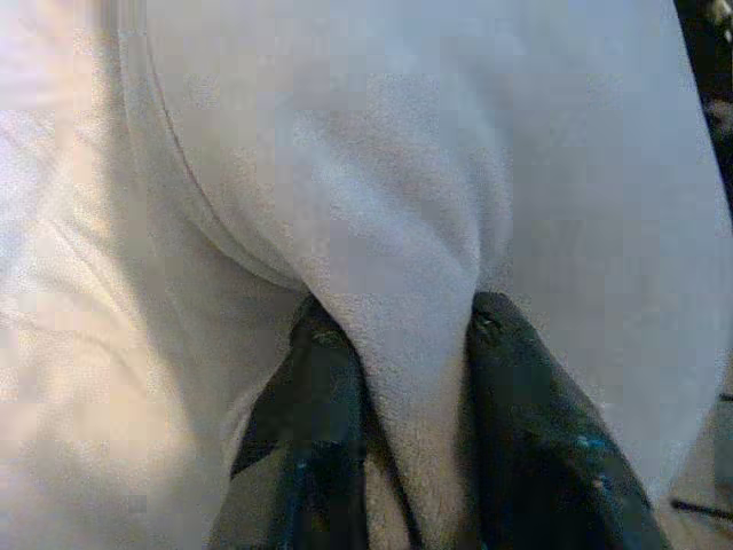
Point x=449, y=251 is how far from the camera?
=> 3.1 in.
Please estimate how far point x=142, y=380 lies from point x=154, y=400.
=> 0.3 in.
I'm checking: point x=176, y=379 further than 3 in from the camera?
=> Yes.
Camera-to-point x=94, y=108 range?
=> 7.6 in.
What is the true 3D distance from point x=176, y=379 to point x=162, y=34?
=> 4.2 in.
Depth estimate for point x=154, y=400, please.
=> 6.1 in.
What's the straight distance from point x=110, y=108 over to point x=94, y=108?
=> 0.2 in.
Distance of point x=110, y=108 from the lens?
=> 7.7 in.
